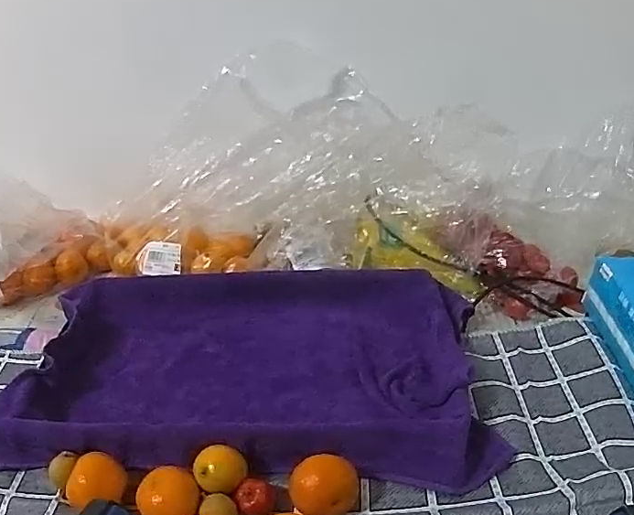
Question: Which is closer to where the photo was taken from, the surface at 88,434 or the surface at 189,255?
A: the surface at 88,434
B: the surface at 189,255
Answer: A

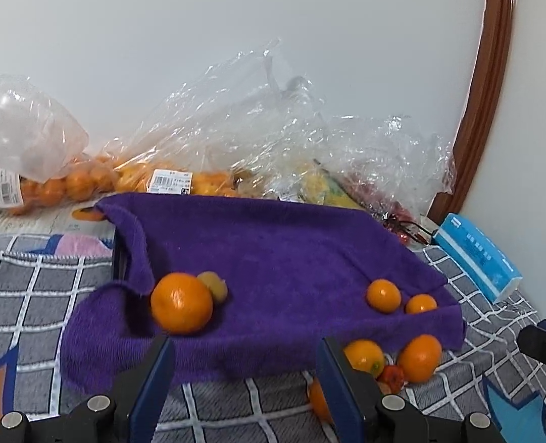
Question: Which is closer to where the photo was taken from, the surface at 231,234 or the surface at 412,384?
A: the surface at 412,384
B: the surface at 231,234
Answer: A

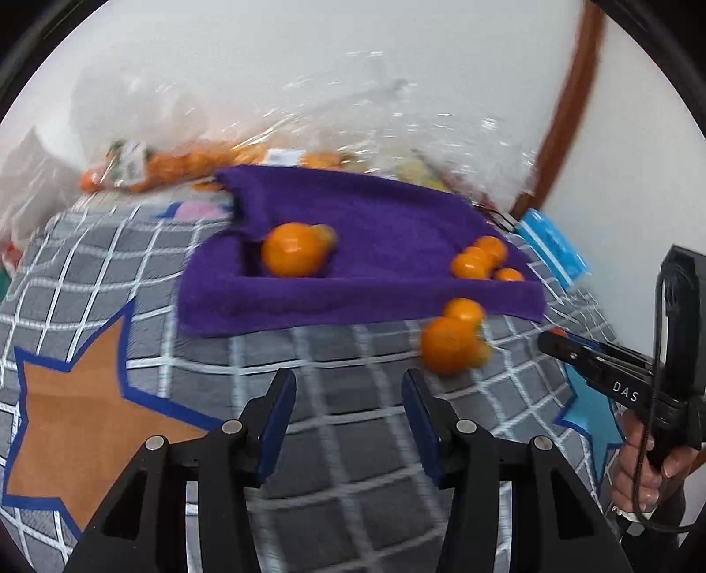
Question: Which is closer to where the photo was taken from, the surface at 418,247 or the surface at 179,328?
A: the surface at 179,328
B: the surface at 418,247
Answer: A

